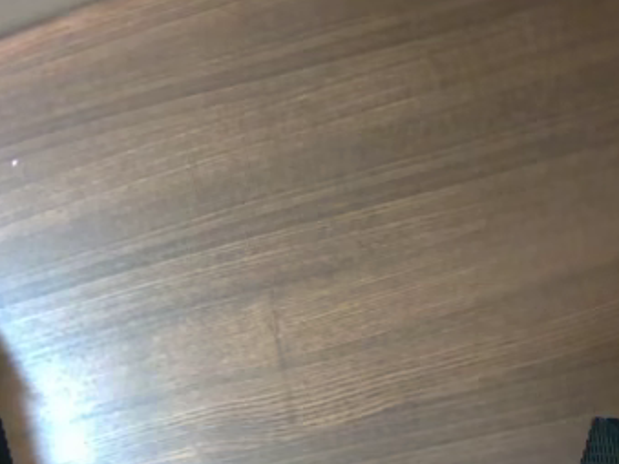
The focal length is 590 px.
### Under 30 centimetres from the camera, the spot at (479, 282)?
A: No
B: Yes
A

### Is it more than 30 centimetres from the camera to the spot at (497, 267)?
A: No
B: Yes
B

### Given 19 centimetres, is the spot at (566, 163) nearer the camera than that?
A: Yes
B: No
B

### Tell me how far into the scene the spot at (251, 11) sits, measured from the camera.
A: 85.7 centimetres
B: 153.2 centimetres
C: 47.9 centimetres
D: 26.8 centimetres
C

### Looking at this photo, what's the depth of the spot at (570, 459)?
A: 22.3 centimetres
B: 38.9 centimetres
B

